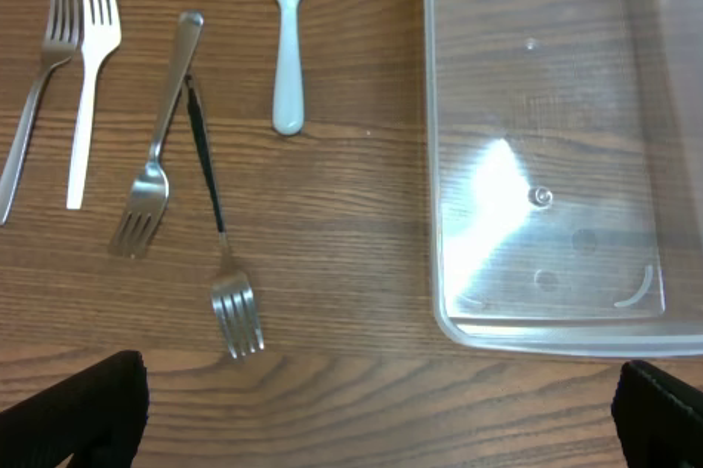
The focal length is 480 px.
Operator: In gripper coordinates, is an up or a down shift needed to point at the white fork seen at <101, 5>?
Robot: Up
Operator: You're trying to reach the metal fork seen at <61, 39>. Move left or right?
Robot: Left
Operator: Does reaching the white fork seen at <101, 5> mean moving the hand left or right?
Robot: Left
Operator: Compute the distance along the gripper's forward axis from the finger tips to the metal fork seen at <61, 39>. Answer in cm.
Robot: 30 centimeters
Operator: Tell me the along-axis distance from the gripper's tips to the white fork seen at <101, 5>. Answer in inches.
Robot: 12 inches
